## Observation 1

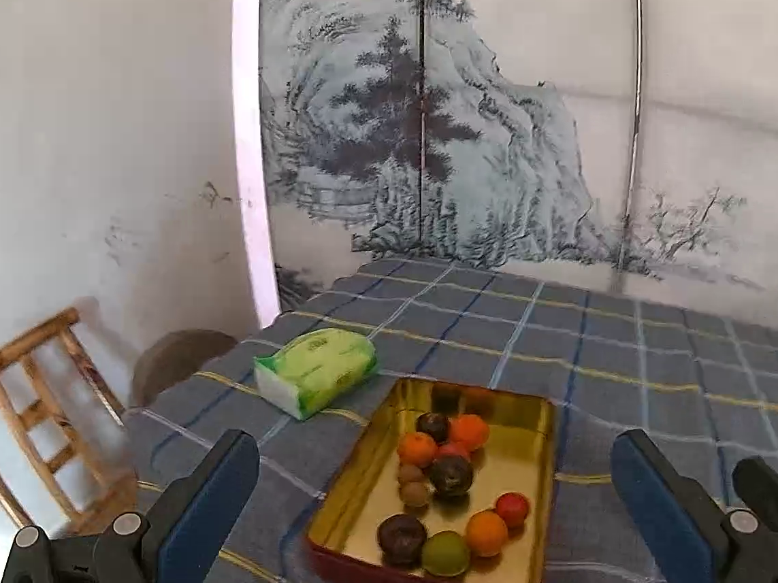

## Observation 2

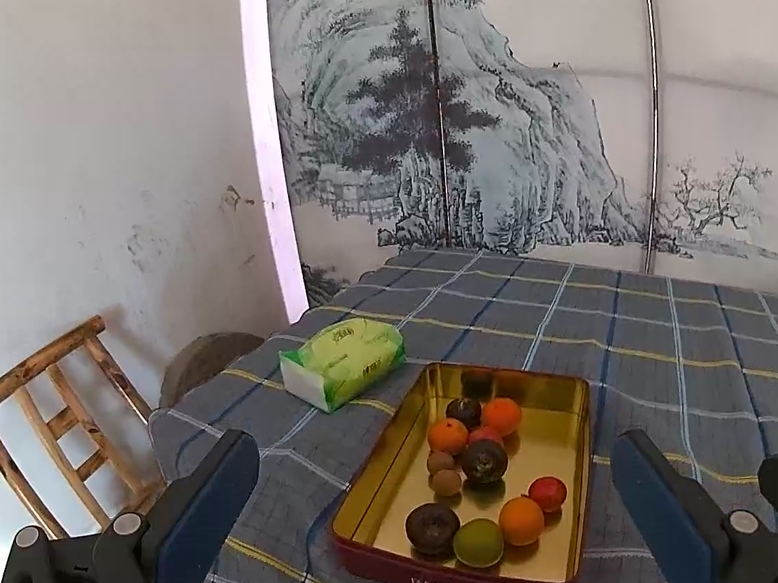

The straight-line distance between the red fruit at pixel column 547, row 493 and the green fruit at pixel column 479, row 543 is 7.6 cm.
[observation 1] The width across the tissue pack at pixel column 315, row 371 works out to 8.8 cm.
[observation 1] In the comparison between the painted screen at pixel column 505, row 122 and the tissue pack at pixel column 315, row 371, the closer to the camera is the tissue pack.
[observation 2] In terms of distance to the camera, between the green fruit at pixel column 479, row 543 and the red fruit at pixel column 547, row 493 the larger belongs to the red fruit.
